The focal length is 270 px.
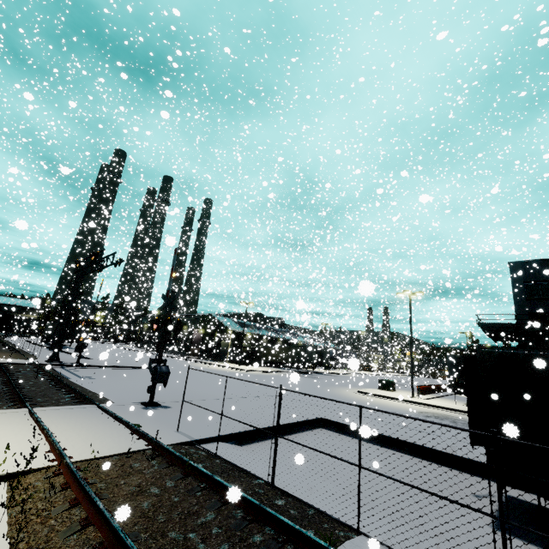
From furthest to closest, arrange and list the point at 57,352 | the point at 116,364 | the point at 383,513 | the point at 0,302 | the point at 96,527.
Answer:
the point at 0,302 → the point at 116,364 → the point at 57,352 → the point at 383,513 → the point at 96,527

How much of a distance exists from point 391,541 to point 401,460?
6123mm

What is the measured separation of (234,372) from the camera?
34000mm

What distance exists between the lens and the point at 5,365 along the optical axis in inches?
758

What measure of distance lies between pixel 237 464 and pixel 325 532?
3304 mm

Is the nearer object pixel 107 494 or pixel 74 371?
pixel 107 494

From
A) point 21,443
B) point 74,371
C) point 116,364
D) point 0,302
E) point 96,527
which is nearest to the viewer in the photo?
point 96,527

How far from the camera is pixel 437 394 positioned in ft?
104

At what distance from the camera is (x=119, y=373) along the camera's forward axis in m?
22.5

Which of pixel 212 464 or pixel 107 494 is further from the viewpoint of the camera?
pixel 212 464

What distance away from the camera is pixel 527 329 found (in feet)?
91.3

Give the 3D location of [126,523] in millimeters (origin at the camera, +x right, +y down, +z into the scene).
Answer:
(-2325, 3915, 4312)

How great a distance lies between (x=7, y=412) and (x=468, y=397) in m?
14.6

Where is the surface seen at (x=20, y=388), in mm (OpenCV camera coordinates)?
(-12277, 5486, 13250)

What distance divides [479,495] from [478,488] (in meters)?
0.54

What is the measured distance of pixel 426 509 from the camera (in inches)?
261

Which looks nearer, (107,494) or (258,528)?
(258,528)

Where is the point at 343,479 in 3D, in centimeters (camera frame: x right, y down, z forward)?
(194, 576, 773)

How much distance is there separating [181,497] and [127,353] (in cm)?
4870

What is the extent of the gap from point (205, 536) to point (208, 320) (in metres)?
47.1

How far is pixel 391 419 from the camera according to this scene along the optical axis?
15.8 m

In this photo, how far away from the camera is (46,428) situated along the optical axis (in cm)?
753

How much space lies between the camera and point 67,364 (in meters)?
22.7
